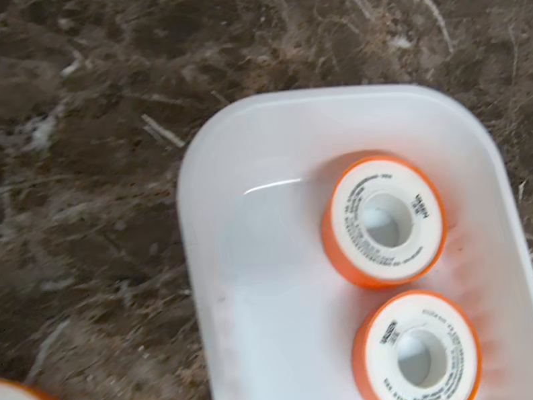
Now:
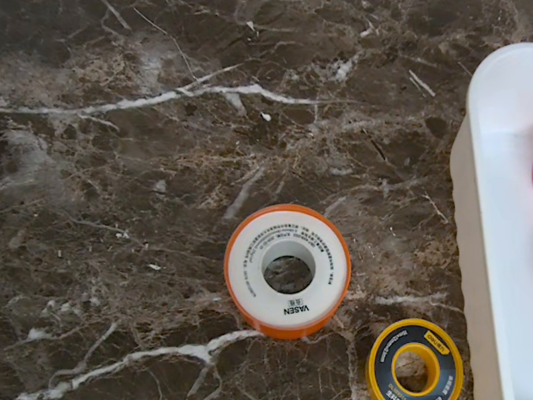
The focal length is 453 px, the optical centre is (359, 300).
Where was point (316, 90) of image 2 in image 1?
[3, 170]
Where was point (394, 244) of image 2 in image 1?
[148, 368]
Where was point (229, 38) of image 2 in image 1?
out of view
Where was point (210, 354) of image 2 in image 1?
out of view
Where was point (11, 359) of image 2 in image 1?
out of view
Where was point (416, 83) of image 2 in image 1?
[155, 132]
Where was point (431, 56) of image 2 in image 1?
[173, 89]
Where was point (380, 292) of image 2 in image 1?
out of view
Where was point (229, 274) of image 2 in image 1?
out of view
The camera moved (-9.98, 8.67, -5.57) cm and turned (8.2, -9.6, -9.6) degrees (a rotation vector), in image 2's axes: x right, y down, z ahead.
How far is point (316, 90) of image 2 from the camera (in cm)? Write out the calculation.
Same point in image 1: (3, 170)
Lens distortion: small, but non-square pixels can throw off triangulation
Estimated depth ≈ 32.1 cm
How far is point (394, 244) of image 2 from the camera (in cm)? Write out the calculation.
Same point in image 1: (148, 368)
Lens distortion: small
Without the rotation = (148, 368) rotated by (-8.2, 9.6, 9.6) degrees = (217, 400)
Disparity in x = 217 - 394 = -177 px
Pixels from centre = 217 - 359 = -142 px
Depth = (focal length * move right - pixels from centre * move ahead) / disparity = (453 * (-9.98) - (-142) * (-5.57)) / (-177) = (-4520.94 - 790.94) / (-177) = -5311.88 / (-177) = 30.0 cm
